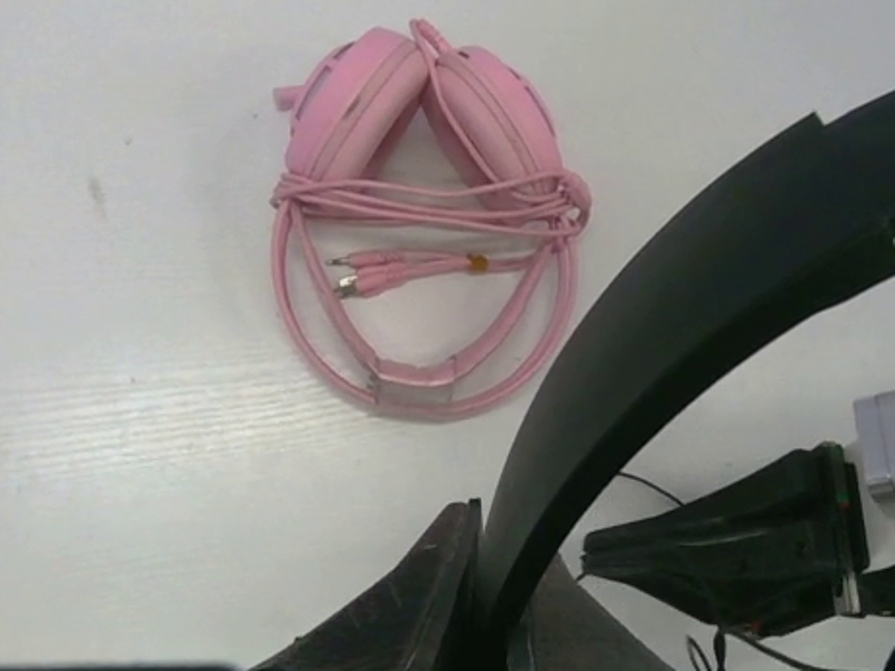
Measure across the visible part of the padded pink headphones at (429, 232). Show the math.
Actual size ~ 22.4 cm
Opposite edges: (426, 416), (434, 27)
Apparent size = sqrt((434 - 426)**2 + (416 - 27)**2) = 389 px
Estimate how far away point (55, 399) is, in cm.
47.4
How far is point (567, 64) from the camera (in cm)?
56.8
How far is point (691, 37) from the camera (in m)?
0.59
